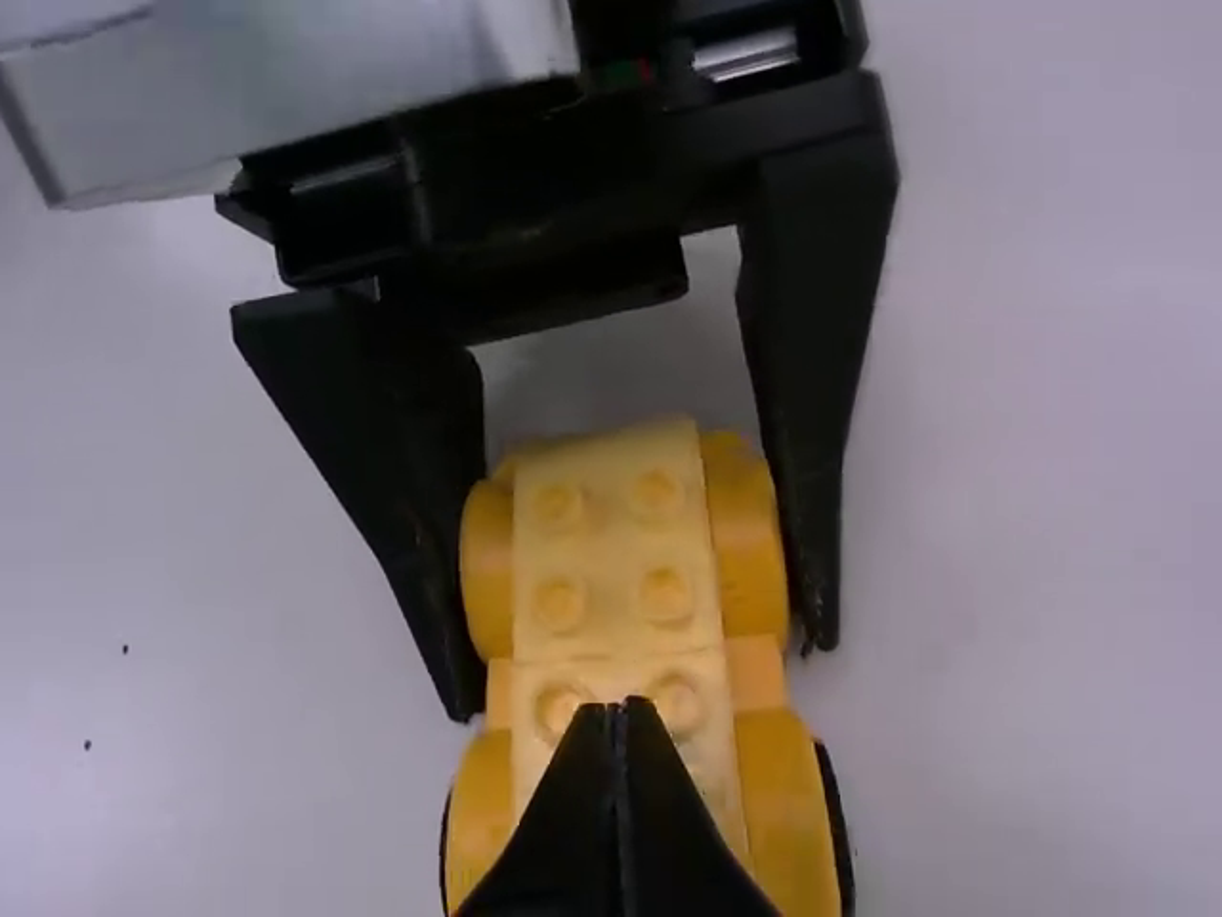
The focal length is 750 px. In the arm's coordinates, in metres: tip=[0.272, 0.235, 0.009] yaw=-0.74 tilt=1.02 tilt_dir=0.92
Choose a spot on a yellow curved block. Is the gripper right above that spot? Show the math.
Yellow curved block: at (787, 816)
Going straight down, the gripper lands at: (657, 800)
Gap right in the picture ~ 0.021 m
Gap up in the picture ~ -0.007 m
Picture right, in the arm's axes = (cos(yaw), sin(yaw)) = (cos(-0.74), sin(-0.74)) = (0.738, -0.674)
Picture up, in the arm's axes = (-sin(yaw), cos(yaw)) = (0.674, 0.738)
Move = gap right * picture right + gap up * picture up = 0.021 * (0.738, -0.674) + (-0.007) * (0.674, 0.738) = (0.011, -0.019) m
Goal = tip + move = (0.272, 0.235) + (0.011, -0.019) = (0.283, 0.216) m
Length of the move = sqrt(0.011**2 + (-0.019)**2) = 0.022 m
Lined up (within 0.02 m)? 0.022 >= 0.02, so no
